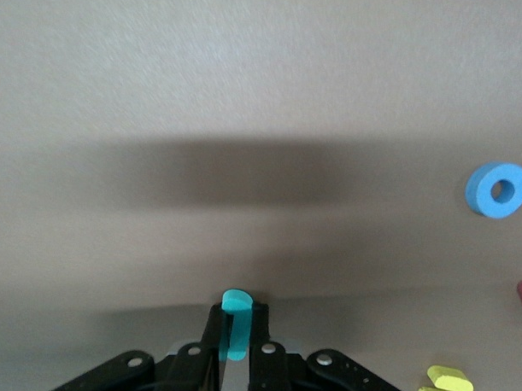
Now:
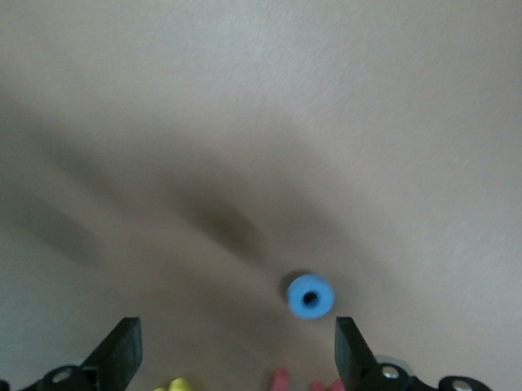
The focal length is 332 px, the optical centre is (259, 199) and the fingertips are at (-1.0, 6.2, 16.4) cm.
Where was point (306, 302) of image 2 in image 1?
[497, 198]
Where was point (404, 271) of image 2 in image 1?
out of view
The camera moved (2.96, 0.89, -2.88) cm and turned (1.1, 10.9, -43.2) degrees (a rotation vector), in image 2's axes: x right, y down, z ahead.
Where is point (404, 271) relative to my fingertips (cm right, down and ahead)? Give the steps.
Match in image 1: out of view, so can't triangulate
Estimated depth ≈ 19.2 cm
Right of the camera = (x − centre x) × depth ÷ focal length = (404 − 259) × 19.2 ÷ 332 = 8.4 cm
Down from the camera = (y − centre y) × depth ÷ focal length = (271 − 199) × 19.2 ÷ 332 = 4.2 cm
Offset = (right, down, depth) − fingertips = (8.4, 4.2, 19.2) − (-1.0, 6.2, 16.4) = (9.4, -2.0, 2.8) cm
If I closed now, would that point be between the fingertips? no
